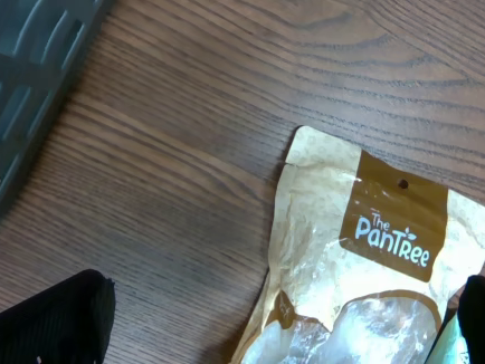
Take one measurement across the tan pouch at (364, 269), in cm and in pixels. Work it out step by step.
Actual span ≈ 12.5 cm
Edge pixels: (270, 244), (454, 293)
Span in pixels = √((454 − 270)² + (293 − 244)²) = 190 px
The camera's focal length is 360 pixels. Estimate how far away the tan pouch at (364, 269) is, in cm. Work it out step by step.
Distance = focal length × actual span ÷ span in pixels = 360 × 12.5 ÷ 190 = 23.7 cm
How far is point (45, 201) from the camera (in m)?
0.23
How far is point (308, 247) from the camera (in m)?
0.21
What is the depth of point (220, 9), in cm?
22.5
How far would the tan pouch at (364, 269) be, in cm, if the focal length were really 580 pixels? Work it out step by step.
Distance = focal length × actual span ÷ span in pixels = 580 × 12.5 ÷ 190 = 38.2 cm
